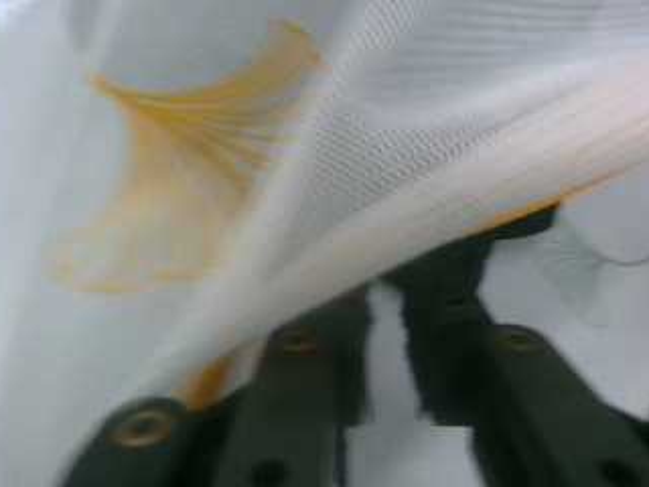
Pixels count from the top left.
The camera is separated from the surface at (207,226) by 5 inches.
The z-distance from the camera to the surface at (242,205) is 5 inches.
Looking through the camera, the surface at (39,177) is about 5 inches away.
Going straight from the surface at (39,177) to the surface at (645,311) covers 8 inches.
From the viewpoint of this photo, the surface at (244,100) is 6 inches away.
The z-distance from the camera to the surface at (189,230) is 5 inches.
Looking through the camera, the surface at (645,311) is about 6 inches away.
